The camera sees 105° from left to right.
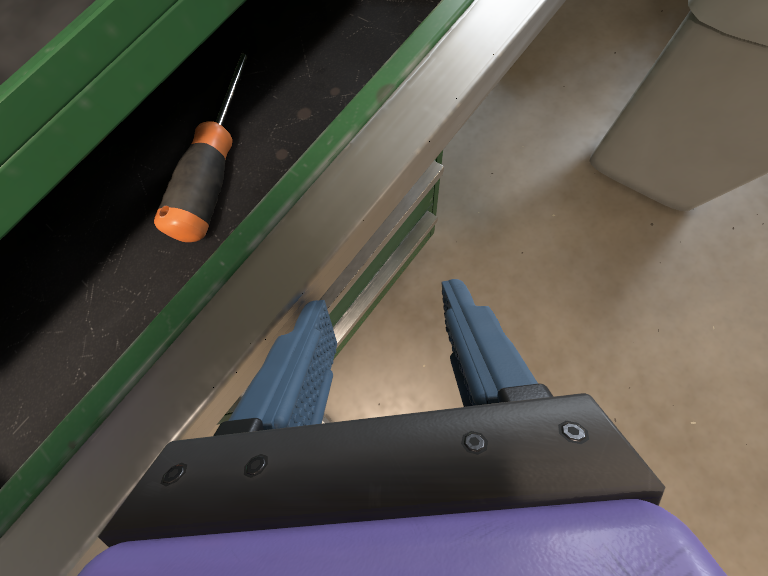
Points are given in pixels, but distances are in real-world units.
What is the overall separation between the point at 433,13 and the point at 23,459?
1.325ft

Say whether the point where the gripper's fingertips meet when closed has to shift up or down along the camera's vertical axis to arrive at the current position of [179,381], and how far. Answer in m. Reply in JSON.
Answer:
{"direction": "down", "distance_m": 0.029}

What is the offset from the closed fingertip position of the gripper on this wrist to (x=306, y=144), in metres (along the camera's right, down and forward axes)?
(-0.067, -0.136, 0.100)

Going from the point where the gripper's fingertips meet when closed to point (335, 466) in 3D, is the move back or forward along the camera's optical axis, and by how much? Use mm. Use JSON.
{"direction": "back", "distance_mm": 97}

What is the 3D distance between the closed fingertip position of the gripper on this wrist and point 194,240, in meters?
0.175

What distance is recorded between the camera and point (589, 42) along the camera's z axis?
1259mm

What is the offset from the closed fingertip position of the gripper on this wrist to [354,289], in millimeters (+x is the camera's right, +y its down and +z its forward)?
(-69, -10, 532)

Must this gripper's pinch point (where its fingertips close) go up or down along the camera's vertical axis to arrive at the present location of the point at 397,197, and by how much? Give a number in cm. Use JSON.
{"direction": "up", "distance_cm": 6.3}

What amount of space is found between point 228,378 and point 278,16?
13.89 inches

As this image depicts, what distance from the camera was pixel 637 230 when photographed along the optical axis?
3.419 ft

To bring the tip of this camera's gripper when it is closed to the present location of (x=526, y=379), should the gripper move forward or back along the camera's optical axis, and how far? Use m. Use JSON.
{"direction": "back", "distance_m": 0.074}

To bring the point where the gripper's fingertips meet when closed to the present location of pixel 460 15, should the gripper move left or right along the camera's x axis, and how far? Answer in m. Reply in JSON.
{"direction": "right", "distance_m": 0.042}

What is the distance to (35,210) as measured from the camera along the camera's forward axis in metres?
0.270

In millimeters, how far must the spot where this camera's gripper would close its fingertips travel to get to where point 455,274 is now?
965

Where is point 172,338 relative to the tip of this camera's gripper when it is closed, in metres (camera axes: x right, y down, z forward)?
(-0.101, 0.010, -0.014)

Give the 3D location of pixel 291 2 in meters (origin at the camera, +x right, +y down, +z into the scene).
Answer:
(-0.093, -0.287, 0.298)

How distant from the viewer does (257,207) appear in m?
0.150

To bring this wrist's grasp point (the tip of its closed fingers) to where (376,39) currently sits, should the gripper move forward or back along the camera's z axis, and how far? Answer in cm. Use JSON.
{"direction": "forward", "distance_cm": 12.0}

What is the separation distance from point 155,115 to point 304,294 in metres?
0.282

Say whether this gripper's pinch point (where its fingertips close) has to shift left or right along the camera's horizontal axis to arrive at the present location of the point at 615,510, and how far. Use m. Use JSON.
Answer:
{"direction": "right", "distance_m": 0.032}
